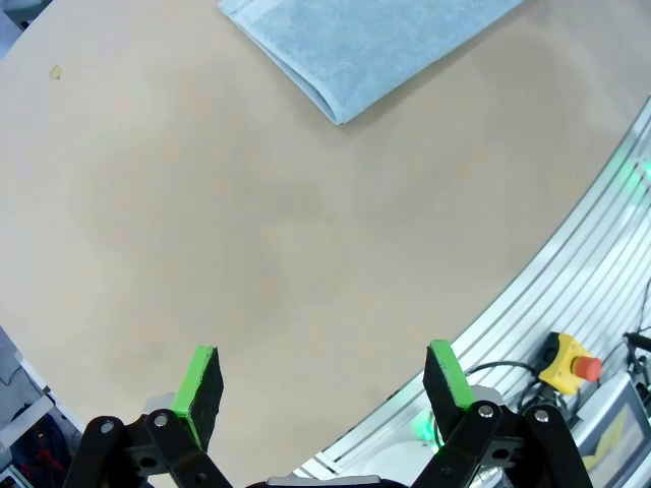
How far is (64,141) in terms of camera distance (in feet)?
0.978

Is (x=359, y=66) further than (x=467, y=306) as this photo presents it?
No

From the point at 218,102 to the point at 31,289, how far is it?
0.922 ft

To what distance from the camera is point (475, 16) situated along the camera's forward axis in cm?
32.1

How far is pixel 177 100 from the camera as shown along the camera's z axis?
0.306 metres

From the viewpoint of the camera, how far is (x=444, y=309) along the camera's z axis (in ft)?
1.139

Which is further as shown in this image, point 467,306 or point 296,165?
point 467,306

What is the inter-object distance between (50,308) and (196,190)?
0.685 ft

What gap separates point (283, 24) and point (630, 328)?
0.783 m

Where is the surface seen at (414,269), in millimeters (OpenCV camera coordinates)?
(85, 19, 341)

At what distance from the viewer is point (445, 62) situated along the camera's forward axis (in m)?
0.325

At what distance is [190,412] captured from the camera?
0.100 m

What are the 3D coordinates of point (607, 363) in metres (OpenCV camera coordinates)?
(0.546, 0.218, 0.538)

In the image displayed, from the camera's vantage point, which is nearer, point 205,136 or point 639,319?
point 205,136

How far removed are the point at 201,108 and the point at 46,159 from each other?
179 mm

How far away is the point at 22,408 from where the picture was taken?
1.036 meters

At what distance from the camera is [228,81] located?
1.015ft
